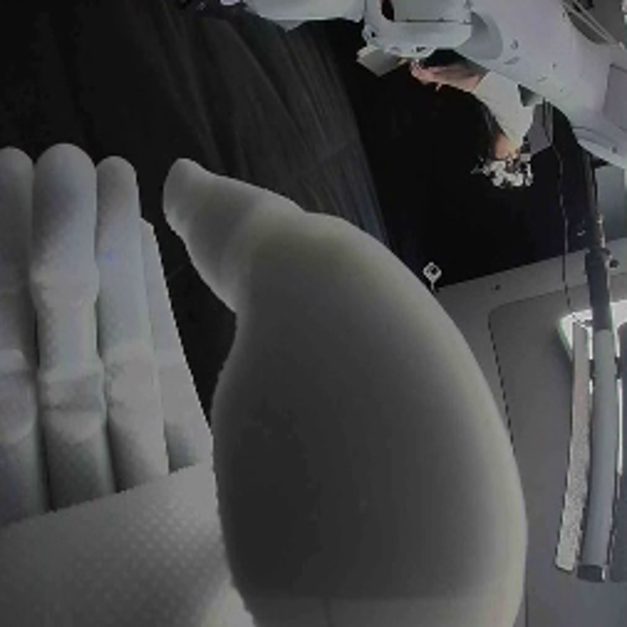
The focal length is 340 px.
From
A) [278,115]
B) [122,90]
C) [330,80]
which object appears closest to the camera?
[122,90]

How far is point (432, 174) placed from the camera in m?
2.621

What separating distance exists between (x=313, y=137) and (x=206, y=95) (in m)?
0.825

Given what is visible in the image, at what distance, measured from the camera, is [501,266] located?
8.764 ft

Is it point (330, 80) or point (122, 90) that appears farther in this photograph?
point (330, 80)

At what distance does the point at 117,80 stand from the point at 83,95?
0.108 m

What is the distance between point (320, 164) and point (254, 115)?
596 millimetres

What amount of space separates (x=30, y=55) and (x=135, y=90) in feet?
0.841

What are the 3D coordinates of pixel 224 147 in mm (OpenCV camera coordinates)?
(-248, -391, 906)

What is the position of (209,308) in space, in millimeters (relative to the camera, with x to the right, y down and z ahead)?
(-244, -9, 764)

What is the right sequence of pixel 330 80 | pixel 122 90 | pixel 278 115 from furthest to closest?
pixel 330 80 → pixel 278 115 → pixel 122 90

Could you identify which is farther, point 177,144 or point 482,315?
point 482,315

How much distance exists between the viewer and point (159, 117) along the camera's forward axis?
26.95 inches

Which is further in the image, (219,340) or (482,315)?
(482,315)

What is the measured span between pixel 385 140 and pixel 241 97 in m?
1.904

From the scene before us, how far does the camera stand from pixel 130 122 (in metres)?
0.598

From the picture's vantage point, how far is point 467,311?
249.9 cm

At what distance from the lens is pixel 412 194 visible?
8.974 ft

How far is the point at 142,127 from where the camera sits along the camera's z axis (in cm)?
63.0

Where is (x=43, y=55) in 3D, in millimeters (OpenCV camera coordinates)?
(-477, -396, 407)

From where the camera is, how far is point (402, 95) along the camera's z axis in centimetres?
247.5

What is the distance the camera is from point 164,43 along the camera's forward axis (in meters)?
0.725

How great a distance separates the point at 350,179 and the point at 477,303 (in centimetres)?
126.4
